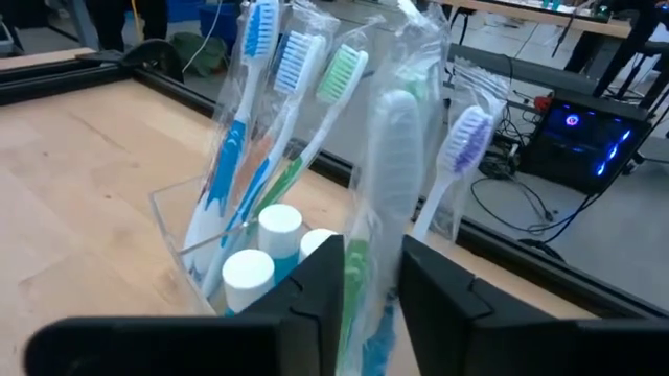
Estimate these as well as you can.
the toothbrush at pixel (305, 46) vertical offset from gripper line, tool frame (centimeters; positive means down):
-6.3
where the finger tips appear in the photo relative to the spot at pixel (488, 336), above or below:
above
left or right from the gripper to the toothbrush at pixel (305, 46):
left
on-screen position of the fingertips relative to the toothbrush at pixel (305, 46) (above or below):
below
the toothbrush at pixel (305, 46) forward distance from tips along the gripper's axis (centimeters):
7.6
